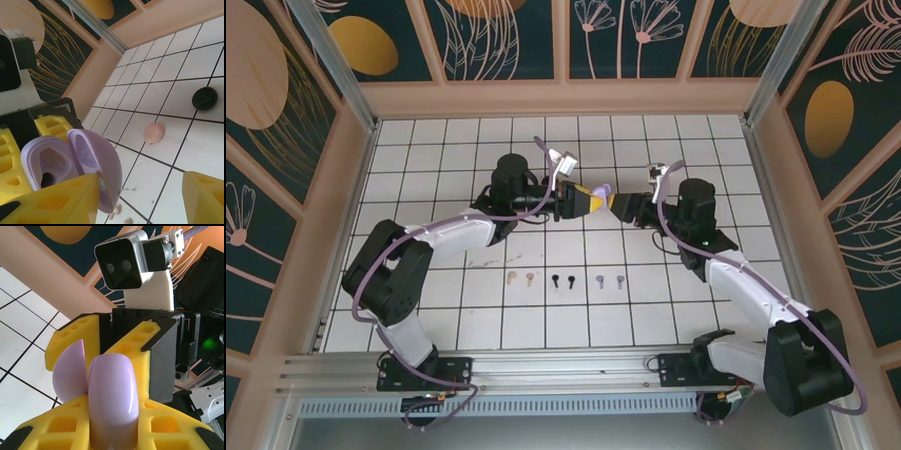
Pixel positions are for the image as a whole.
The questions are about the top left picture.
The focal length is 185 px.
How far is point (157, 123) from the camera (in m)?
0.402
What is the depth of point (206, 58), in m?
0.426
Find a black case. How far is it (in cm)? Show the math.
Pixel: (205, 98)
Endpoints: (195, 108), (214, 89)
Size in the image = sqrt((214 - 195)**2 + (108 - 89)**2) = 27 px
Physical size ~ 4.9 cm
Distance from the camera = focal length * physical size / size in the image = 185 * 4.9 / 27 = 33.6 cm
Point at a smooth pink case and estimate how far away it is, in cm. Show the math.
Pixel: (153, 133)
Endpoints: (153, 122), (153, 143)
Size in the image = 143 - 122 = 21 px
Physical size ~ 4.6 cm
Distance from the camera = focal length * physical size / size in the image = 185 * 4.6 / 21 = 40.5 cm
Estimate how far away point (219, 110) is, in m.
0.327
